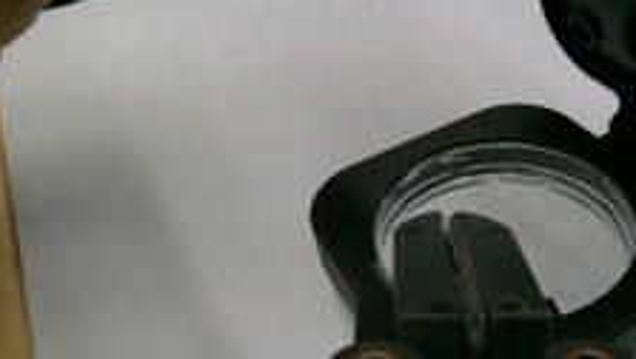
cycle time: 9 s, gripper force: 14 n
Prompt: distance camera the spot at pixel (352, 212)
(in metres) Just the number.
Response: 0.142

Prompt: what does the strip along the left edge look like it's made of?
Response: it looks like light-coloured wood.

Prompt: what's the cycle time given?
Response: the cycle time is 9 s.

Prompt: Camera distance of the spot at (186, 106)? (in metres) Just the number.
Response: 0.346

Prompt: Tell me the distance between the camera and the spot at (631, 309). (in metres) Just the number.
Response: 0.108

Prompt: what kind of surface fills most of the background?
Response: a plain whitish-grey surface

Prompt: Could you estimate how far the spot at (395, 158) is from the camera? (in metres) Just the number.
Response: 0.154

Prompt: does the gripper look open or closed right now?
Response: almost closed, just a narrow gap

